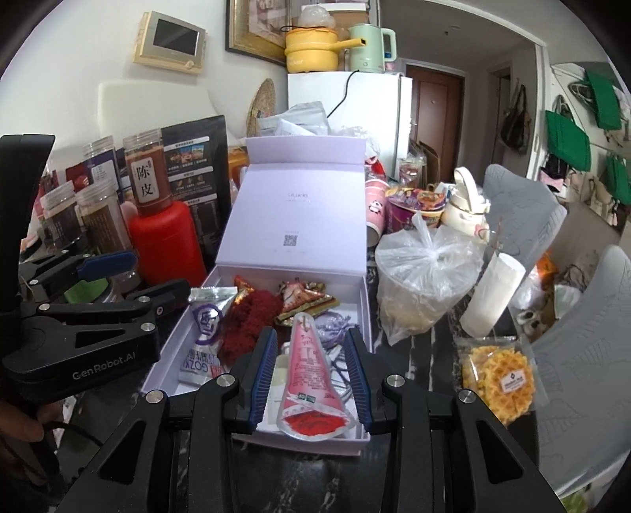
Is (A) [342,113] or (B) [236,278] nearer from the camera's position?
(B) [236,278]

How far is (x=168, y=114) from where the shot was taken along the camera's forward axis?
41.7cm

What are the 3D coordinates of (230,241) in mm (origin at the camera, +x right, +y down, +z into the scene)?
(-125, -44, 363)

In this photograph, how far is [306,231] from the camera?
35.9 cm

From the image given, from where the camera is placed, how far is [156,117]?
15.21 inches

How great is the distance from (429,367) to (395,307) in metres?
0.09

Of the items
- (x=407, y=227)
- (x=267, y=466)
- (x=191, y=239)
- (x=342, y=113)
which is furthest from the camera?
(x=342, y=113)

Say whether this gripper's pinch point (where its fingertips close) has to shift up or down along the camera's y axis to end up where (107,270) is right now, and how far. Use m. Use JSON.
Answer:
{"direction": "up", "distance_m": 0.036}

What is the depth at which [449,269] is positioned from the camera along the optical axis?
0.27 metres

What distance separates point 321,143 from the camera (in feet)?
1.30

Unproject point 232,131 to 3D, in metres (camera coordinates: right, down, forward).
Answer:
(-0.254, -0.449, 0.672)

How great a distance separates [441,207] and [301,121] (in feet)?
1.24

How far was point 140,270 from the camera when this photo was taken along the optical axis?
288 millimetres

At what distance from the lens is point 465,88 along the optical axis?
2177mm

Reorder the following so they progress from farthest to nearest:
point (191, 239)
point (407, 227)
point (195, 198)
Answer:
point (407, 227) > point (195, 198) > point (191, 239)

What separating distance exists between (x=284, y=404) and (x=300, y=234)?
241mm

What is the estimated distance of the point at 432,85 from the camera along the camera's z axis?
8.032ft

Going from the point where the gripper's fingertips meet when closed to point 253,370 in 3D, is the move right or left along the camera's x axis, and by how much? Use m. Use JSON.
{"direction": "left", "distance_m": 0.023}

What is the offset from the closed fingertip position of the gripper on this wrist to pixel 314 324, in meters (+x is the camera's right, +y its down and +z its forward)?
(0.004, 0.029, 0.156)

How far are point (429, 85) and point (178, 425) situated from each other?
13.312ft

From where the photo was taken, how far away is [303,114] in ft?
1.65

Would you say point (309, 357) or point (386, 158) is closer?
point (309, 357)

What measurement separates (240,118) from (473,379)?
0.91 m

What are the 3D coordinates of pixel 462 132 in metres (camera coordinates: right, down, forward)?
(2.226, -1.997, 2.617)

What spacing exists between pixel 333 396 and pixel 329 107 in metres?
0.97

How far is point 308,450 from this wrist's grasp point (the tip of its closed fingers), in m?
0.15
